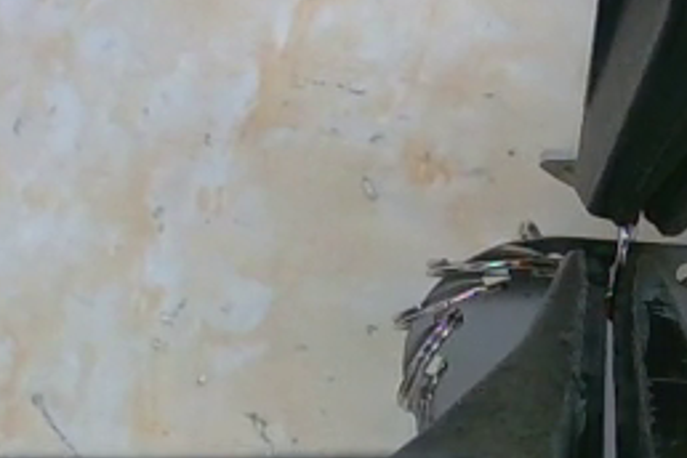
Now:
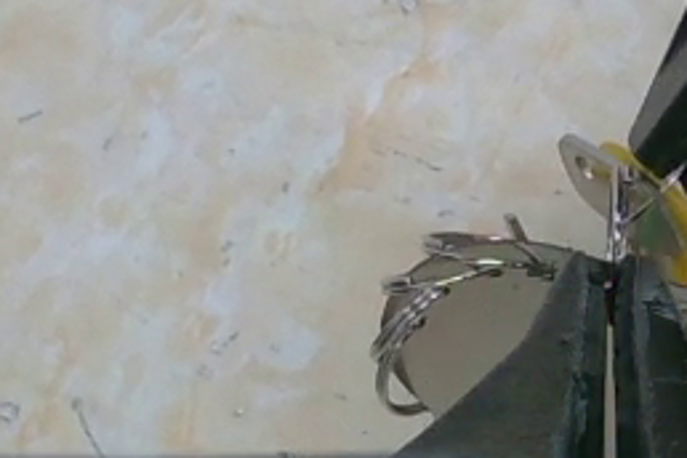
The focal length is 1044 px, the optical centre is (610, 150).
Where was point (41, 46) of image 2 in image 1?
out of view
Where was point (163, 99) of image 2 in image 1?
[66, 69]
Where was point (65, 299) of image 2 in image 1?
[5, 295]
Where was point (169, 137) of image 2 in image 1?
[78, 107]
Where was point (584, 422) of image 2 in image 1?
on the gripper
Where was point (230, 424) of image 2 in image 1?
[194, 394]
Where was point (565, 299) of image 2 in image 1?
on the gripper
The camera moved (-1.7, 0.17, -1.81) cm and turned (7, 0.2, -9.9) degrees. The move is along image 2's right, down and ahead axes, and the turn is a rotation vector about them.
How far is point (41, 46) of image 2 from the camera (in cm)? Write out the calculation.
Match in image 1: out of view, so can't triangulate
Estimated depth ≈ 32.3 cm
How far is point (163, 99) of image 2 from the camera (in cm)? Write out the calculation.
Match in image 1: (66, 69)
Lens distortion: small
Corrected for the turn = (66, 69) rotated by (-7, -0.2, 9.9) degrees = (76, 104)
Parallax in x = 76 - 163 = -87 px
Pixels from centre = 76 - 610 = -534 px
Depth = (focal length × move right - pixels from centre × move ahead) / parallax = (1044 × (-1.7) - (-534) × (-1.81)) / (-87) = (-1774.8 - 966.54) / (-87) = -2741.34 / (-87) = 31.5 cm
